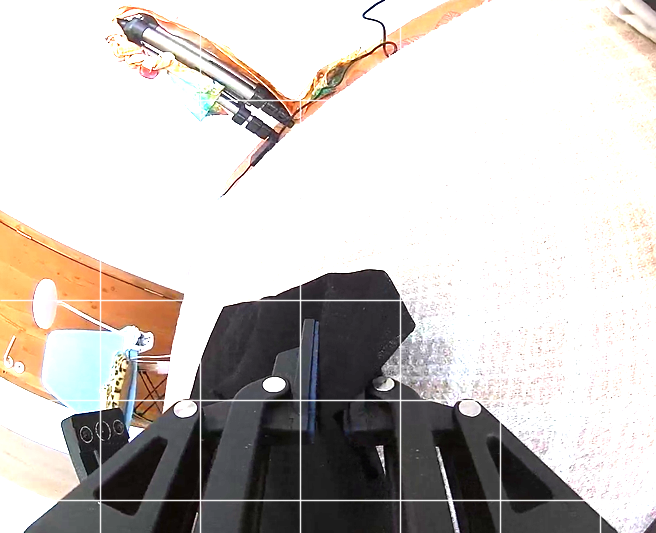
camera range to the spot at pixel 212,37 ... 278 mm.
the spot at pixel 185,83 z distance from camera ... 298 mm.
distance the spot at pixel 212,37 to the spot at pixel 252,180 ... 238 mm.
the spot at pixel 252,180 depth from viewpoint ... 408 mm.
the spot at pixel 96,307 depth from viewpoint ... 1170 mm.
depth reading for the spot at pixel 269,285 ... 249 mm.
